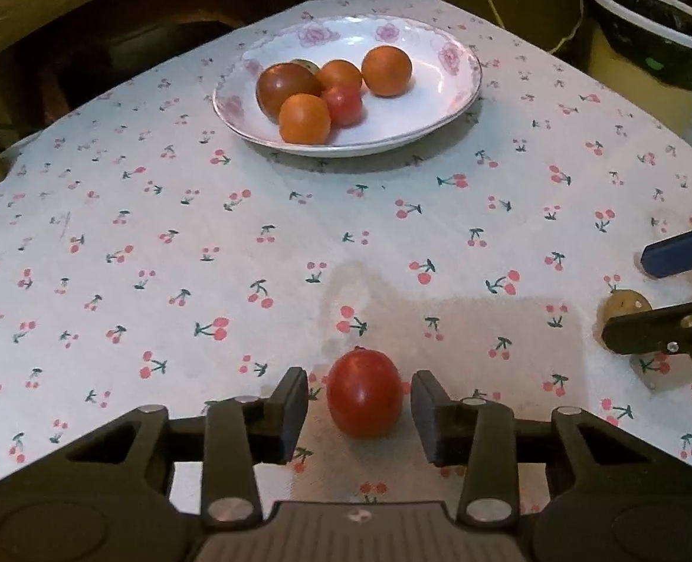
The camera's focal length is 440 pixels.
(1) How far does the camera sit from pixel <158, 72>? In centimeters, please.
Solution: about 36.5 centimeters
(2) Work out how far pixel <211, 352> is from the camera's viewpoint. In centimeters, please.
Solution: about 19.7 centimeters
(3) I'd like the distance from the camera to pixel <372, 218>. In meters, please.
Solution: about 0.236 meters
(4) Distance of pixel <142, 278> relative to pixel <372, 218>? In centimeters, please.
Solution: about 13.2 centimeters
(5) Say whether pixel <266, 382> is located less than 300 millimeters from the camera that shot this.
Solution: yes
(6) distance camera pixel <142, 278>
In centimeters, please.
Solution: about 22.6 centimeters
